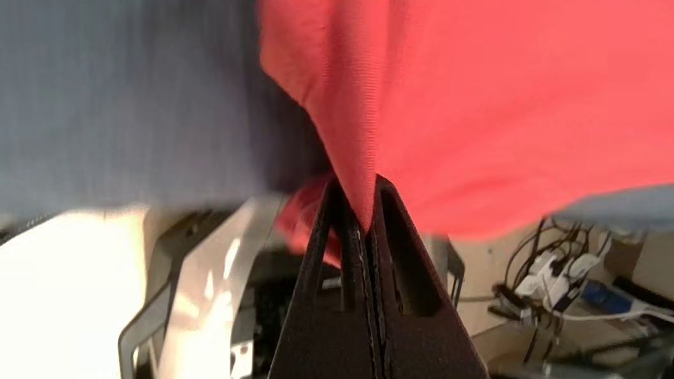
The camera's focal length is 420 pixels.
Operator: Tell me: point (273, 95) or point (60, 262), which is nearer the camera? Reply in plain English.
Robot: Point (273, 95), it seems.
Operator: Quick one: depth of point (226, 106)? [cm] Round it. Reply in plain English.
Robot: Close to 15 cm.
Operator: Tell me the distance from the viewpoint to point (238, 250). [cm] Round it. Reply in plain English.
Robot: Point (238, 250) sits about 52 cm away.
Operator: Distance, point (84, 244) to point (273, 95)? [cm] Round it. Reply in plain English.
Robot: 64 cm or so.
